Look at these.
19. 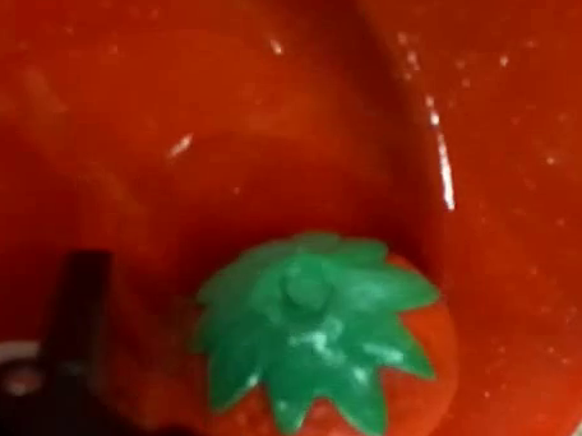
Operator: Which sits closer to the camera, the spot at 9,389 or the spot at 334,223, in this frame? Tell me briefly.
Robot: Pretty sure it's the spot at 9,389.
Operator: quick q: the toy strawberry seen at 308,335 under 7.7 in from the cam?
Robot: Yep
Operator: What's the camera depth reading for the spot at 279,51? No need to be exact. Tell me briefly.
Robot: I'd say 6 in.
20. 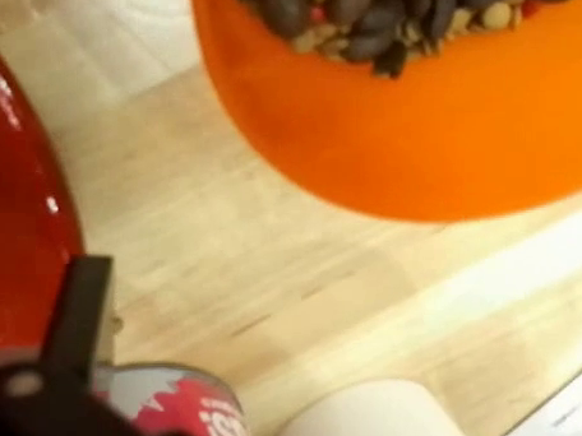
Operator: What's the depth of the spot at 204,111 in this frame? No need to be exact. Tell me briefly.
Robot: Somewhere near 7 in.
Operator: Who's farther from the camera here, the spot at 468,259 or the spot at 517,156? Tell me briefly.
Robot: The spot at 468,259 lies farther out.
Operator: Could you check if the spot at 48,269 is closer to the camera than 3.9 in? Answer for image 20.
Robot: Nope
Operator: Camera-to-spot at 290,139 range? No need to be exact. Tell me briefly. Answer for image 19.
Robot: Roughly 6 in from the viewpoint.
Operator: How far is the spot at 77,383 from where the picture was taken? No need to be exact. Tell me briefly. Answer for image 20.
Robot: Maybe 4 in.
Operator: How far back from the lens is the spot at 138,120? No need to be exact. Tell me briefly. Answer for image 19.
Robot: The depth is 6 in.
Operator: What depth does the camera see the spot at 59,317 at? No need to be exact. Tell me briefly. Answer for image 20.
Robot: 5 in, roughly.
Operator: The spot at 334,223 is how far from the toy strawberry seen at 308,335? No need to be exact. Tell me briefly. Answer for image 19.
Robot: Looks like 1 in.
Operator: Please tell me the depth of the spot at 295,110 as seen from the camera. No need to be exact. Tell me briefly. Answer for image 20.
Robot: About 6 in from the camera.
